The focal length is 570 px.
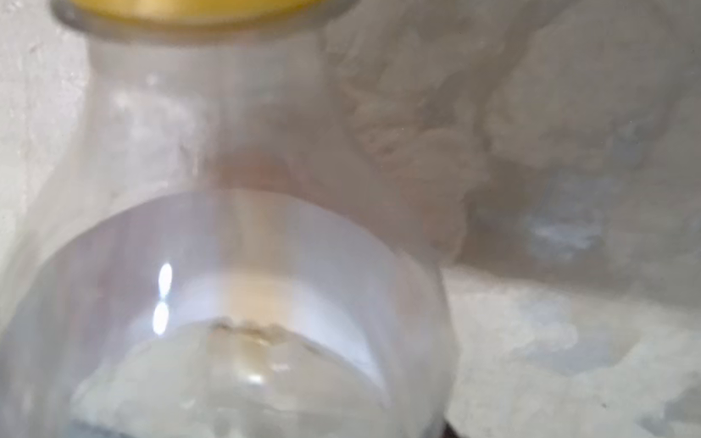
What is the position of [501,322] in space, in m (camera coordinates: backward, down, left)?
(-0.136, 0.019, -0.029)

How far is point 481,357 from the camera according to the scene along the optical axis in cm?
14.2

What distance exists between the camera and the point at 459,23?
103mm

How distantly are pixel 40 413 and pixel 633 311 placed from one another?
0.110 m

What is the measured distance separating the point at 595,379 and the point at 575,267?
0.027 metres

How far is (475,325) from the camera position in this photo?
13.7 centimetres

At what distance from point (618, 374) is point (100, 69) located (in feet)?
0.404

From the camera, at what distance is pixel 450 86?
109mm

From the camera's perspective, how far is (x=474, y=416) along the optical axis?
0.496ft

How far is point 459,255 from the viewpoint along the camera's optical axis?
0.128 m

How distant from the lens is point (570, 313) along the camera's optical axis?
133 millimetres

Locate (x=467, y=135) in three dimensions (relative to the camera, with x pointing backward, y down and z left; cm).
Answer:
(-11.4, -1.6, -2.1)

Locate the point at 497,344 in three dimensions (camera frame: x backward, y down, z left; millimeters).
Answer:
(-139, 23, -29)

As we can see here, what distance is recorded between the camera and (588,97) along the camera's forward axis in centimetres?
10.8

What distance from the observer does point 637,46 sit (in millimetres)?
103
